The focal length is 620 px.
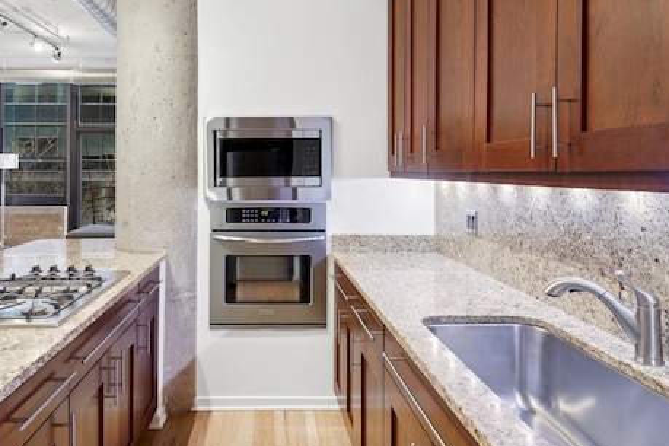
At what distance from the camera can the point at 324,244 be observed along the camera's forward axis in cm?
355

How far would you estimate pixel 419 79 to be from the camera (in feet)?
9.38

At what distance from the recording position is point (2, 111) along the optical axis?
8.92 m

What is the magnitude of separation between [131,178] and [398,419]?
7.23 ft

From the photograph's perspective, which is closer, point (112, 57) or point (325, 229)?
point (325, 229)

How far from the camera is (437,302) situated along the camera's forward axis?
215 cm

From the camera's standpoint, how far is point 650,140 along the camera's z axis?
1.12 metres

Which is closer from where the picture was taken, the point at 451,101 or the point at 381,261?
the point at 451,101

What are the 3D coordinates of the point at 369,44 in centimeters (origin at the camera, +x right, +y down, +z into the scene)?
(20, -102, 356)

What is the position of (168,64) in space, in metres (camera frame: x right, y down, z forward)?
(-0.92, -0.88, 3.38)

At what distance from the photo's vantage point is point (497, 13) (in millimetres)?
1891

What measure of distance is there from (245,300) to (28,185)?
6.70 metres

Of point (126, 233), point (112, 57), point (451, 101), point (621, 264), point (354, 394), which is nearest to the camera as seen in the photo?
point (621, 264)

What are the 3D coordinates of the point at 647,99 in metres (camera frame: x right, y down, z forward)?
(0.56, -0.22, 1.14)

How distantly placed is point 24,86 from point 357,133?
7309mm

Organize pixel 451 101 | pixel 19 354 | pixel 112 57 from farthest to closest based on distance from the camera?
pixel 112 57 → pixel 451 101 → pixel 19 354

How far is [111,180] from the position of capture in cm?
878

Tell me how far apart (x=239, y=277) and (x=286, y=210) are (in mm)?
470

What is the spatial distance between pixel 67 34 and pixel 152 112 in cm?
463

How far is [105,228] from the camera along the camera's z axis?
8497 millimetres

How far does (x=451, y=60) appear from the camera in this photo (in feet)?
7.71

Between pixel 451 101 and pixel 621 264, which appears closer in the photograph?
pixel 621 264

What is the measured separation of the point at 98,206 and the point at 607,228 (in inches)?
321
